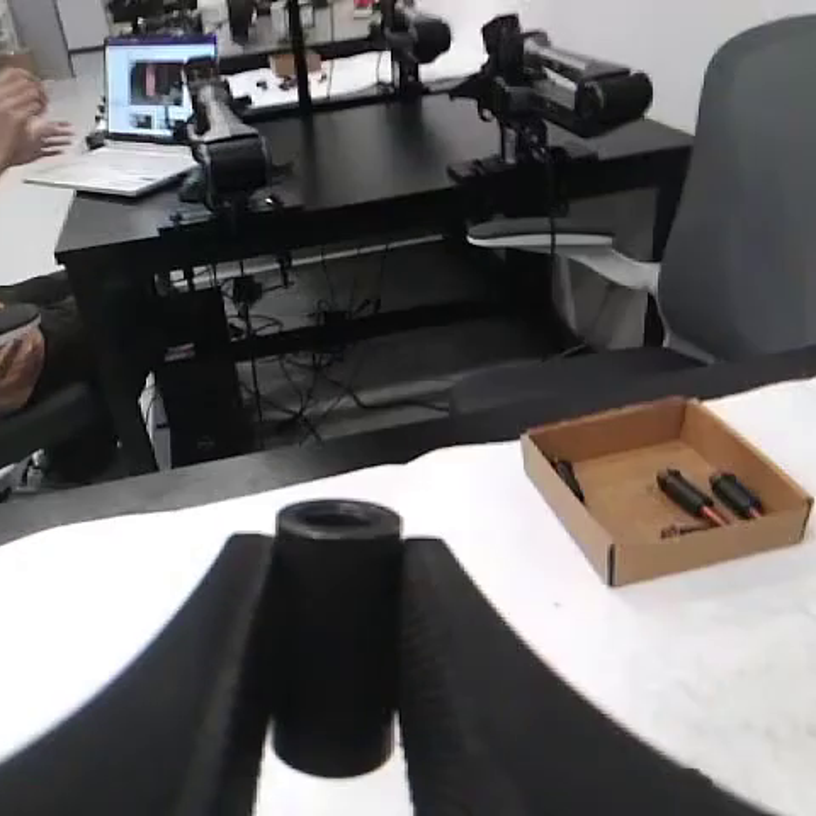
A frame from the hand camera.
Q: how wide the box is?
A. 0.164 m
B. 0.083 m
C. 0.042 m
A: A.
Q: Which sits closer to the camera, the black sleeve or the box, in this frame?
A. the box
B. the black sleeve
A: B.
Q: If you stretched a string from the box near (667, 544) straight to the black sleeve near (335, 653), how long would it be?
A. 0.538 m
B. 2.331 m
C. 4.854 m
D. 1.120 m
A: A.
